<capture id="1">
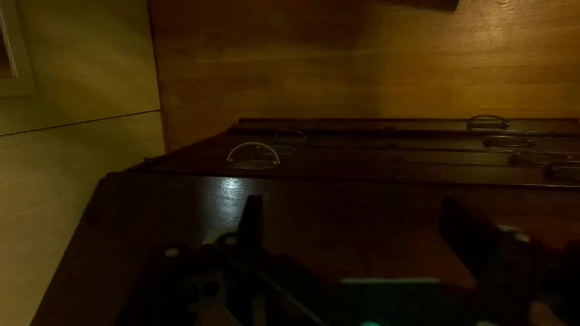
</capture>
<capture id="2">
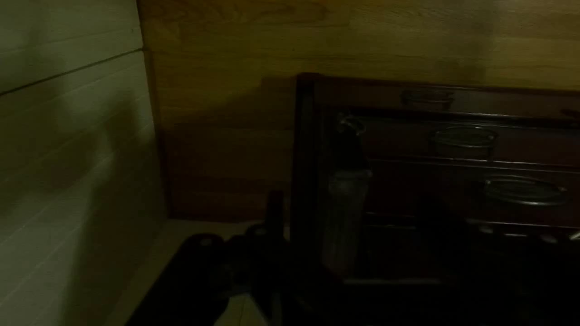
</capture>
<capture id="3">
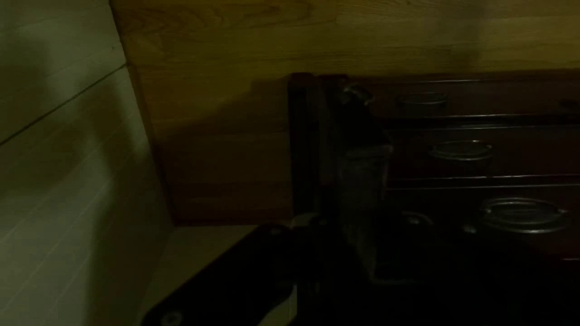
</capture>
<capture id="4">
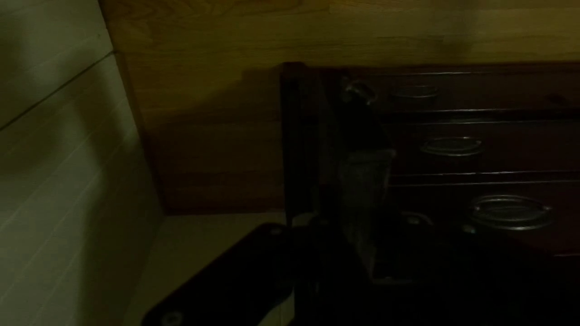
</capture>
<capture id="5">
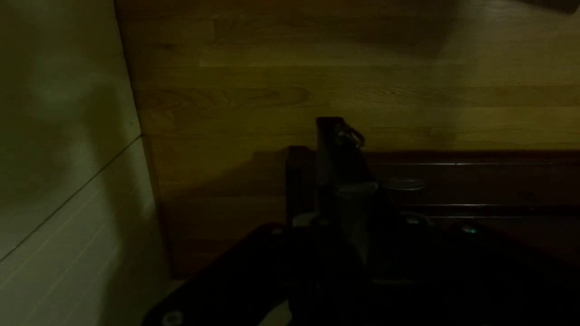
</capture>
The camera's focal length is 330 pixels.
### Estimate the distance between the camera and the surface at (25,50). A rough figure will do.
around 53 centimetres

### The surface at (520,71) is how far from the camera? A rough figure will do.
around 89 centimetres

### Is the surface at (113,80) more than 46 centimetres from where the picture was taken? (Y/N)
Y

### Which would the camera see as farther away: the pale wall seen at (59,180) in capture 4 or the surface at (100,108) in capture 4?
the surface at (100,108) in capture 4

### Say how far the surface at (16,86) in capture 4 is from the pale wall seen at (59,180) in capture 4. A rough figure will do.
around 18 centimetres

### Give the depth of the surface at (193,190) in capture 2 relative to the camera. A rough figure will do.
around 110 centimetres

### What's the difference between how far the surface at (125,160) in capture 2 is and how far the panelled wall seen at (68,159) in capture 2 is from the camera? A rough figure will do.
around 21 centimetres

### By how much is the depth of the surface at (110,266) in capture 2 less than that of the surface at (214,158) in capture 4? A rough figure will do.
25 centimetres

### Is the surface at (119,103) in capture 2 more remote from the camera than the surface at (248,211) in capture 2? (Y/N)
N

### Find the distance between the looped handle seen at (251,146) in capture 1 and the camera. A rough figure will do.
around 76 centimetres

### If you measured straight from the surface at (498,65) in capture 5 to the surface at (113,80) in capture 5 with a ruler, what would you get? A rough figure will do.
around 98 centimetres

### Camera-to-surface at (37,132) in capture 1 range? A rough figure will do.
around 89 centimetres

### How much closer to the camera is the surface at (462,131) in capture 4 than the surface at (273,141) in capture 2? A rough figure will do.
46 centimetres

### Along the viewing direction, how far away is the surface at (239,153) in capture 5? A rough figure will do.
around 99 centimetres

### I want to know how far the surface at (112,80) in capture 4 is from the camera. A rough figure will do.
around 82 centimetres

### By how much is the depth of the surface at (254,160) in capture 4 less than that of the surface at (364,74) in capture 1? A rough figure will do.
16 centimetres

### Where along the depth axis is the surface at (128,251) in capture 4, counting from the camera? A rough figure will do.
around 89 centimetres

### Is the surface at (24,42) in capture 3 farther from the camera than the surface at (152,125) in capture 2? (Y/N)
N

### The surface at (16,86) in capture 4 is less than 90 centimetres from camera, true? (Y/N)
Y

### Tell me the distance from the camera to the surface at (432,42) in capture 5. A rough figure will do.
around 86 centimetres

